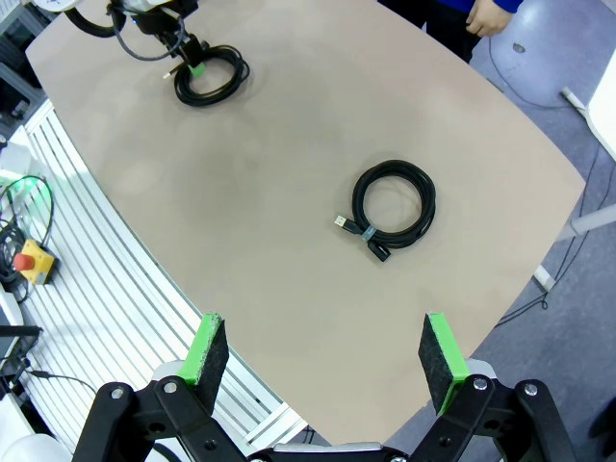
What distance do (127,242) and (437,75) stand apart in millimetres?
666

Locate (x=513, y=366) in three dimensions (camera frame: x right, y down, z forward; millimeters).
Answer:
(911, 559, 1279)

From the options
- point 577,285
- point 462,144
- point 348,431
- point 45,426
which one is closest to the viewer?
point 348,431

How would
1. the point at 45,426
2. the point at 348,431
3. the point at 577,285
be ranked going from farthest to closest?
the point at 577,285 → the point at 45,426 → the point at 348,431

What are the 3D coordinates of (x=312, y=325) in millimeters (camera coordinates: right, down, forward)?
(7, 116, 458)

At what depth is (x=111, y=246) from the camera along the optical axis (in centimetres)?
65.0

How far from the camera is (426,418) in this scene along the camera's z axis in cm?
128.1

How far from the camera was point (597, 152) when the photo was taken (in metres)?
1.422

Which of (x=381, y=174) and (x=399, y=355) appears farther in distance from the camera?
(x=381, y=174)

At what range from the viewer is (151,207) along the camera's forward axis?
501 millimetres

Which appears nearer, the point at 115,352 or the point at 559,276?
the point at 115,352

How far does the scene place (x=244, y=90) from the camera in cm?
52.8

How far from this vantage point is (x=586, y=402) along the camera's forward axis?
1197mm

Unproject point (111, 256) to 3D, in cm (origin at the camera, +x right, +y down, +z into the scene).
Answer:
(-40.8, 3.5, 64.6)

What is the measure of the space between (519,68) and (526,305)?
127.3 cm

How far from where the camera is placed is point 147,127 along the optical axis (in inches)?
20.77

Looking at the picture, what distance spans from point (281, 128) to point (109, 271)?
0.459m

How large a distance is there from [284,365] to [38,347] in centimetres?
63.5

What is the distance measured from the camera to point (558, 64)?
1510 mm

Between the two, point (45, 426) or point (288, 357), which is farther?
point (45, 426)

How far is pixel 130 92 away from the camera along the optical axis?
21.45 inches

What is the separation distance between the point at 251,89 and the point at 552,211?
20.94 inches

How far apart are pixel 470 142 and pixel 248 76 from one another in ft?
1.232
